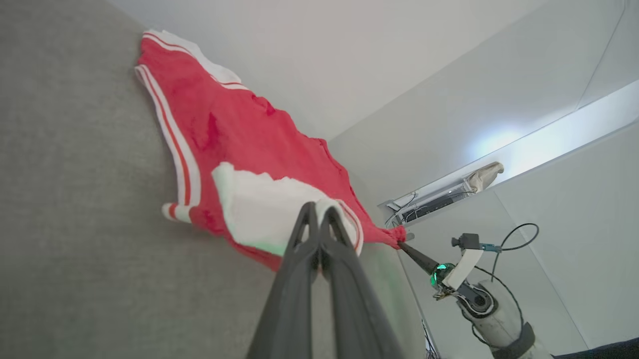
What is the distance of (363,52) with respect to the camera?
60.3 cm

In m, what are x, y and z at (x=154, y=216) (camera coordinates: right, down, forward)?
(-0.119, 0.033, 0.178)

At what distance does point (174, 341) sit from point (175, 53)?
0.281 meters

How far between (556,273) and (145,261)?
139.1cm

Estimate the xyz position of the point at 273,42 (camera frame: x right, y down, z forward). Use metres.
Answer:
(-0.093, -0.279, 0.525)

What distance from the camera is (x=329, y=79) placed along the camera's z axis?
65.1cm

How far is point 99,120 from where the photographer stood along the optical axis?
18.3 centimetres

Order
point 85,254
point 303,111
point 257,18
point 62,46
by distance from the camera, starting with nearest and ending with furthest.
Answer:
point 85,254 < point 62,46 < point 257,18 < point 303,111

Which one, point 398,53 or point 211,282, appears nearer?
point 211,282

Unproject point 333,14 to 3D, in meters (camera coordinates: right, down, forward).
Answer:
(0.035, -0.327, 0.506)

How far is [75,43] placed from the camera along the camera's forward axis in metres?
0.201

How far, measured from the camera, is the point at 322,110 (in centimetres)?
74.1

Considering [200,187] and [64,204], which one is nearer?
[64,204]

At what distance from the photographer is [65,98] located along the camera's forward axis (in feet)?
0.558

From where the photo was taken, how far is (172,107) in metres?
0.234

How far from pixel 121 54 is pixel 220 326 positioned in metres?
0.269

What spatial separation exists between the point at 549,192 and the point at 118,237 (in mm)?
1438

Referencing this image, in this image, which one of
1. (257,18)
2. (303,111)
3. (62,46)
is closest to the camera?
(62,46)

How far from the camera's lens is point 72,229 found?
0.447ft

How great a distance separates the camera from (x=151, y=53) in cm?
25.9

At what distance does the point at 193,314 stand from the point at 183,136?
0.152 m

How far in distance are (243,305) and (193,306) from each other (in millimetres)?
44

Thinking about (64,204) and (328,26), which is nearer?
(64,204)
